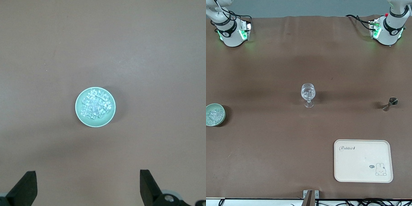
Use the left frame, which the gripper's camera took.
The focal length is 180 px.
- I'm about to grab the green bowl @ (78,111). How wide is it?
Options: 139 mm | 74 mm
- 139 mm
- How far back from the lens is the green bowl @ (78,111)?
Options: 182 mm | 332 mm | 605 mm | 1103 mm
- 605 mm
